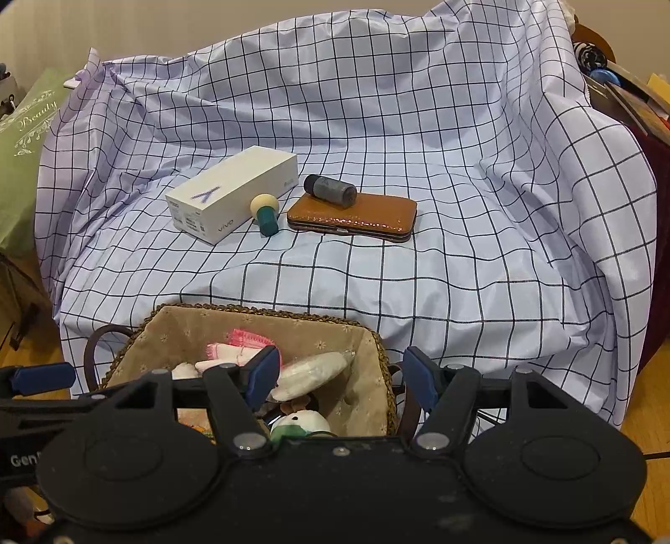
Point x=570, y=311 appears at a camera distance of 26.7cm.
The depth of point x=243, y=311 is 29.8cm.
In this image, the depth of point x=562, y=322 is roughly 26.6cm.
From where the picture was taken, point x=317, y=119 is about 54.3cm away.
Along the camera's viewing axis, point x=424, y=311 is 28.8cm out.
